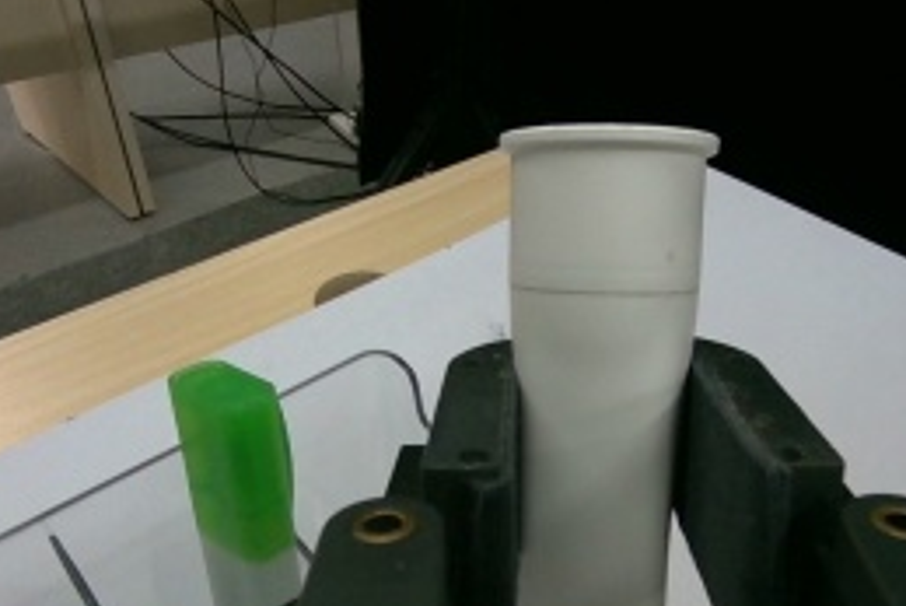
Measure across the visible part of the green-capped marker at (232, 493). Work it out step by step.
Physical size ≈ 2.2 cm
Edge pixels: (194, 502), (293, 480)
Apparent size = √((293 − 194)² + (502 − 480)²) = 101 px
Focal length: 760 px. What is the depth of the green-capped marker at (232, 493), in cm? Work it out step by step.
Distance = focal length × physical size / apparent size = 760 × 2.2 / 101 = 16.6 cm
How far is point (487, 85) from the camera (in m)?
1.250
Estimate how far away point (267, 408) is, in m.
0.156
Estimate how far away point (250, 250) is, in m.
0.443
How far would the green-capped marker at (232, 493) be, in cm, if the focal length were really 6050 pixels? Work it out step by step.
Distance = focal length × physical size / apparent size = 6050 × 2.2 / 101 = 131.8 cm
